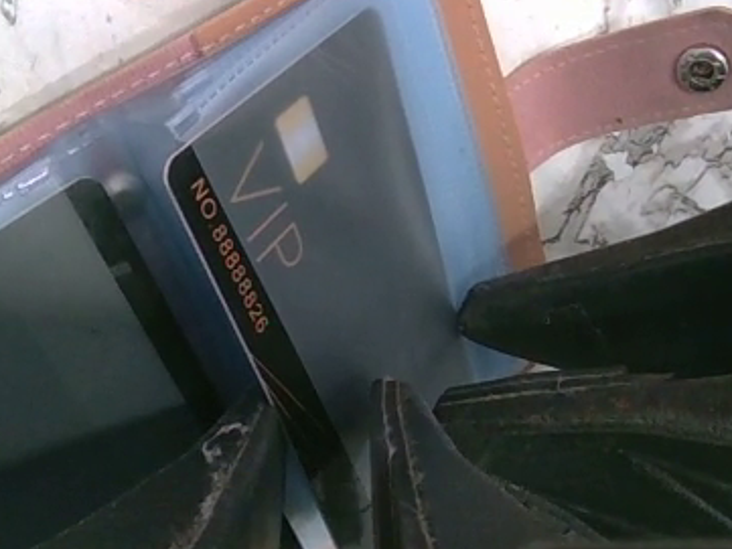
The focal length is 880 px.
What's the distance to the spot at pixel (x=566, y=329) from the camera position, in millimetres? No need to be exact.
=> 169
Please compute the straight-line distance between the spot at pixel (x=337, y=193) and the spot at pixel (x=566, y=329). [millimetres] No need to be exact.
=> 57
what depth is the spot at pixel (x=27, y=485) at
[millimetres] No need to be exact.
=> 122
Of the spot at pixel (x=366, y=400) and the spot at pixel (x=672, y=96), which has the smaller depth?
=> spot at pixel (x=366, y=400)
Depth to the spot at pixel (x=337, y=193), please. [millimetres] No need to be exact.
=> 140
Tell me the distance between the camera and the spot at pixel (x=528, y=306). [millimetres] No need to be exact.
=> 168
